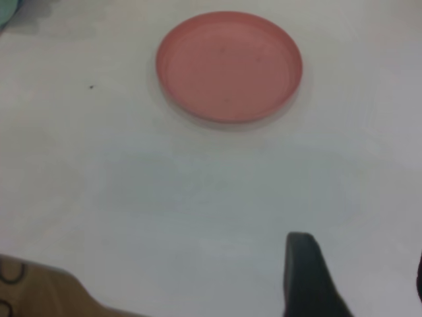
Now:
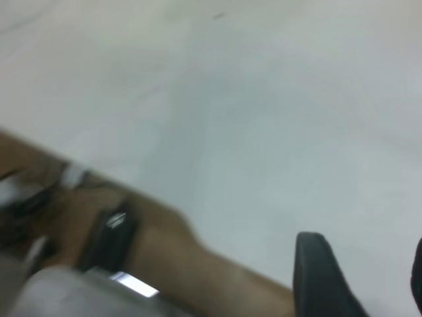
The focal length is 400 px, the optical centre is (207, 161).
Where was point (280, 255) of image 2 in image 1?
[182, 292]
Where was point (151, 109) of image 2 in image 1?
[37, 168]
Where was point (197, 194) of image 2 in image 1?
[91, 245]
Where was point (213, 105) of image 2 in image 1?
[103, 157]
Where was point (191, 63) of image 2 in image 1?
[78, 122]
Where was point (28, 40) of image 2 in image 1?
out of view
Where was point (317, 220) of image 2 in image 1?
[213, 251]
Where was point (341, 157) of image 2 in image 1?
[228, 191]
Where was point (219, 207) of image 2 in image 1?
[115, 254]
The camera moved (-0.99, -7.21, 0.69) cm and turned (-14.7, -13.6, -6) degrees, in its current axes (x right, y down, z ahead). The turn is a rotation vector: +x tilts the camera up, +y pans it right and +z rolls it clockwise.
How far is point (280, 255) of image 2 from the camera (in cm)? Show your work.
In image 1: (182, 292)
Lens distortion: small
Corrected for the turn = (182, 292) rotated by (14.7, 13.6, 6) degrees = (269, 187)
Disparity in y = 187 − 255 = -68 px
Pixels from centre = 187 − 161 = 26 px
Depth = (focal length × move down − pixels from centre × move ahead) / disparity = (400 × (-7.21) − 26 × 0.69) / (-68) = (-2884 − 17.94) / (-68) = -2901.94 / (-68) = 42.7 cm
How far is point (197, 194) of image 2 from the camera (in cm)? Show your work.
In image 1: (91, 245)
Lens distortion: small
Corrected for the turn = (91, 245) rotated by (14.7, 13.6, 6) degrees = (188, 133)
Disparity in y = 133 − 194 = -61 px
Pixels from centre = 133 − 161 = -28 px
Depth = (focal length × move down − pixels from centre × move ahead) / disparity = (400 × (-7.21) − (-28) × 0.69) / (-61) = (-2884 − (-19.32)) / (-61) = -2864.68 / (-61) = 47.0 cm
